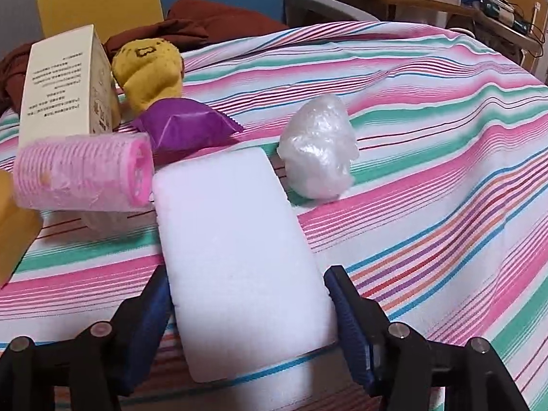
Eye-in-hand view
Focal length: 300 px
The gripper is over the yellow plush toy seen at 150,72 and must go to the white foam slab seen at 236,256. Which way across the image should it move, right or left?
right

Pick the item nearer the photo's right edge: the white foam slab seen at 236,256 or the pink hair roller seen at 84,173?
the white foam slab

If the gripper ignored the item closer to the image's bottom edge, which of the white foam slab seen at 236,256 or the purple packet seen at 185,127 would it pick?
the purple packet

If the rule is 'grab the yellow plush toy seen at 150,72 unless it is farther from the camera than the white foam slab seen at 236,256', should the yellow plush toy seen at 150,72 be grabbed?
no

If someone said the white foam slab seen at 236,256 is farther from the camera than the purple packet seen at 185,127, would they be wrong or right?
wrong

